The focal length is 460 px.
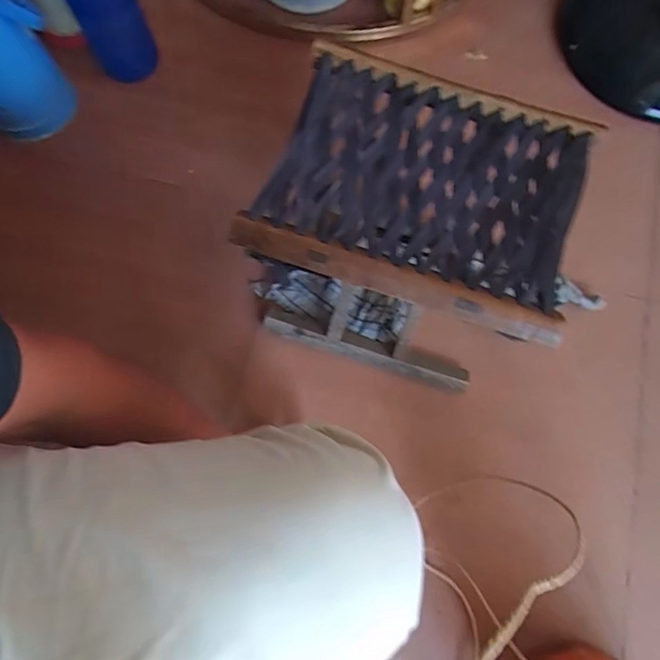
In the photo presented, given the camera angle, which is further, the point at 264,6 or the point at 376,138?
the point at 264,6

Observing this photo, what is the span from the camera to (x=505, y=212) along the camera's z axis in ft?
1.53

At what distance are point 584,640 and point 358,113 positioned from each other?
714mm

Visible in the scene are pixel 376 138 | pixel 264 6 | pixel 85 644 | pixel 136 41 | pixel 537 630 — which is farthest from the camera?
pixel 264 6

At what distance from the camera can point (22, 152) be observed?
77.5 cm

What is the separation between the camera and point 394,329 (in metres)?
0.73

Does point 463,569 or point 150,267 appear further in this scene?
point 150,267

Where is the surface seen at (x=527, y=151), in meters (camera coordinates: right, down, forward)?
(0.203, -0.184, 0.476)

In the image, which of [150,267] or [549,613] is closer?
[549,613]

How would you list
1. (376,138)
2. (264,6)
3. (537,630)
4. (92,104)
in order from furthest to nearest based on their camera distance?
1. (264,6)
2. (92,104)
3. (537,630)
4. (376,138)

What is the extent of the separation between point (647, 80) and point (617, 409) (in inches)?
26.23

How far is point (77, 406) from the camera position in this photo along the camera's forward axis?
1.060ft

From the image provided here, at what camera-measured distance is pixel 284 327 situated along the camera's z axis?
703 millimetres

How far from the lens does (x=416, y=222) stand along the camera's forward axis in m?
0.45

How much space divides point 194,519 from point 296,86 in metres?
0.76

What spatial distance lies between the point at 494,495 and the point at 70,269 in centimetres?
73.8

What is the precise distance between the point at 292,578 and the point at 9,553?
0.471 ft

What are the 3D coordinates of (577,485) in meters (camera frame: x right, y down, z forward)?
(0.357, 0.225, 0.668)

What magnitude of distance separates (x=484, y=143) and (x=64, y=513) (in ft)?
1.57

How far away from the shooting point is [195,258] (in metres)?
0.74

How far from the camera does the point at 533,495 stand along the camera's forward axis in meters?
0.63

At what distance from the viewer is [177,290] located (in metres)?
0.76

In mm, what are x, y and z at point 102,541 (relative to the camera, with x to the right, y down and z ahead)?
(-108, 100, 220)
